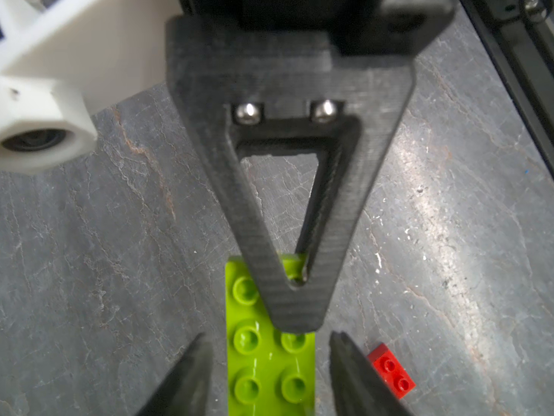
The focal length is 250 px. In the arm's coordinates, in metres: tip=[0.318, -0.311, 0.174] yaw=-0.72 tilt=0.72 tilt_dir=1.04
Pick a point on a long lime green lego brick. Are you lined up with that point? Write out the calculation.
Long lime green lego brick: at (271, 359)
Spot straight below the gripper: (270, 341)
Offset right in the image ≈ 0.002 m
Offset up in the image ≈ -0.002 m
Image right, in the arm's axes = (cos(yaw), sin(yaw)) = (cos(-0.72), sin(-0.72)) = (0.752, -0.659)
Image up, in the arm's axes = (-sin(yaw), cos(yaw)) = (0.659, 0.752)
Move = offset right × image right + offset up × image up = 0.002 × (0.752, -0.659) + (-0.002) × (0.659, 0.752) = (0.000, -0.003) m
Goal = tip + move = (0.318, -0.311) + (0.000, -0.003) = (0.318, -0.314) m
Length of the move = √(0.000² + (-0.003)²) = 0.003 m
Lined up (within 0.02 m)? 0.003 < 0.02, so yes
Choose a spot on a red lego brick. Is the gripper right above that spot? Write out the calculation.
Red lego brick: at (382, 358)
Spot straight below the gripper: (270, 341)
Offset right in the image ≈ 0.071 m
Offset up in the image ≈ -0.047 m
Image right, in the arm's axes = (cos(yaw), sin(yaw)) = (cos(-0.72), sin(-0.72)) = (0.752, -0.659)
Image up, in the arm's axes = (-sin(yaw), cos(yaw)) = (0.659, 0.752)
Move = offset right × image right + offset up × image up = 0.071 × (0.752, -0.659) + (-0.047) × (0.659, 0.752) = (0.022, -0.082) m
Goal = tip + move = (0.318, -0.311) + (0.022, -0.082) = (0.340, -0.393) m
Length of the move = √(0.022² + (-0.082)²) = 0.085 m
Lined up (within 0.02 m)? 0.085 ≥ 0.02, so no
